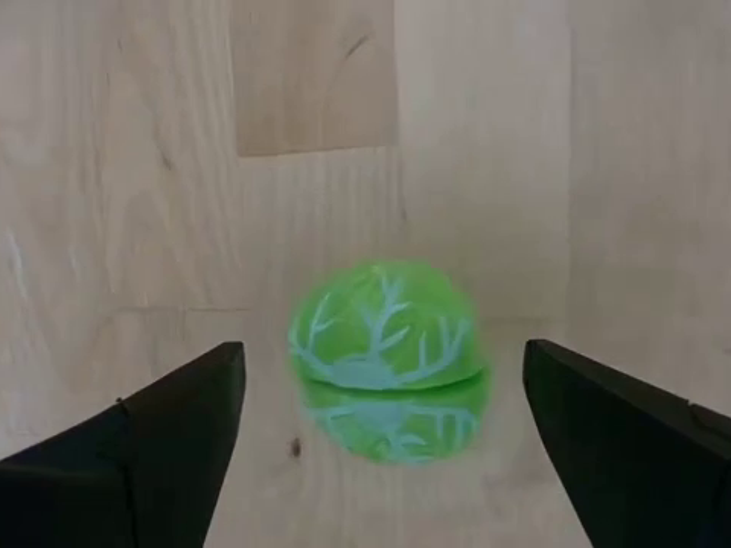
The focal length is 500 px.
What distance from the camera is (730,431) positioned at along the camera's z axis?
0.067 metres

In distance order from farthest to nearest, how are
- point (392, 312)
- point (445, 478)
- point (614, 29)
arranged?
1. point (445, 478)
2. point (614, 29)
3. point (392, 312)

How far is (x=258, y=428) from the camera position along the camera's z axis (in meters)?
0.160

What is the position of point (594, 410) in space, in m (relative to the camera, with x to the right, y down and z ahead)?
(0.037, 0.022, 0.082)

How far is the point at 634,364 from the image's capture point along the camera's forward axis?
147mm

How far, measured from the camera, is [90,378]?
162 millimetres

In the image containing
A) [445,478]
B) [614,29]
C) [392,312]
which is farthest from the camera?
[445,478]

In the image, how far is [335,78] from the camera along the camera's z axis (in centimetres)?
14.4

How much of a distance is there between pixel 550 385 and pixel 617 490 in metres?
0.022

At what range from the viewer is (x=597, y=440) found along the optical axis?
0.082 meters

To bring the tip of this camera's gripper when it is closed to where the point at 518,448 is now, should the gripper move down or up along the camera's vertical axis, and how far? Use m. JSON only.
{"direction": "down", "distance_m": 0.034}

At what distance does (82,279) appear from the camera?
15.8cm

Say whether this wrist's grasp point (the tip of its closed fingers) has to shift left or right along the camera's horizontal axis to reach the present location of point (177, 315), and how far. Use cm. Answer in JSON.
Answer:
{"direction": "left", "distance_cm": 6.5}

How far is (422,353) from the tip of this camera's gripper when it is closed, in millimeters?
9

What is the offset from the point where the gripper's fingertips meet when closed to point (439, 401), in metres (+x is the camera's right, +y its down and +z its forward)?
(0.013, 0.010, 0.005)

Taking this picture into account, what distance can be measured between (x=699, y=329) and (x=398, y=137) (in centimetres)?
10.2

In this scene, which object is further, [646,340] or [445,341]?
[646,340]

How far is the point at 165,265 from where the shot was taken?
0.155m

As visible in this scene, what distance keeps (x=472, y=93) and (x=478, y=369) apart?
7.7cm

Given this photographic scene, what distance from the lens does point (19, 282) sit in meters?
0.160

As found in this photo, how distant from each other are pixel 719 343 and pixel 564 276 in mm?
47

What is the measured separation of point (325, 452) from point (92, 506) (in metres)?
0.115

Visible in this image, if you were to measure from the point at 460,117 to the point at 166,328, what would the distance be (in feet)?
0.368

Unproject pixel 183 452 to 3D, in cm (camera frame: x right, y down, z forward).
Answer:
(-2.7, 2.7, 7.1)

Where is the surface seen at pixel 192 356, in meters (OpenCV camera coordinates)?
(-0.057, 0.027, 0.158)

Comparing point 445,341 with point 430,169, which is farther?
point 430,169
